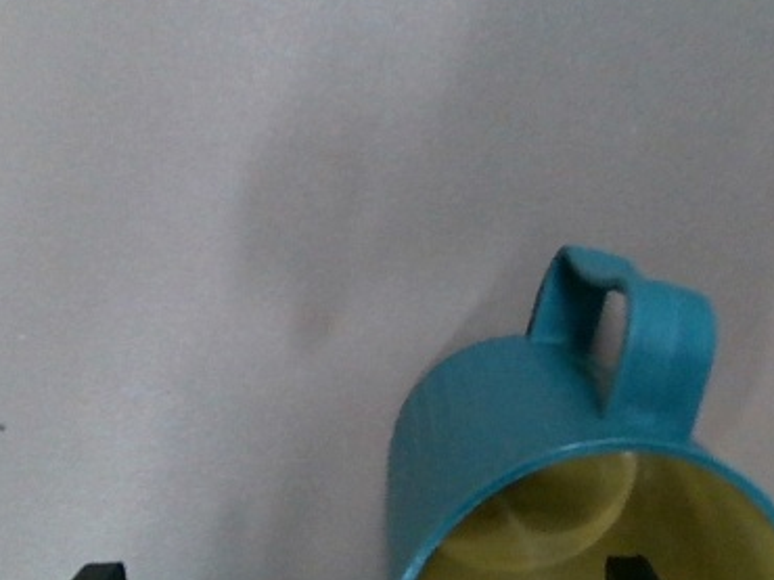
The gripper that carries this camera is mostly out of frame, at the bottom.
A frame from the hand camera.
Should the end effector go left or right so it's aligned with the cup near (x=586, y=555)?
right

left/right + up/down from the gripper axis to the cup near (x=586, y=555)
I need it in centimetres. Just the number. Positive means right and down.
(5.5, 2.3)

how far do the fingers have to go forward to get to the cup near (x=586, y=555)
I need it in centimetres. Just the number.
5.2

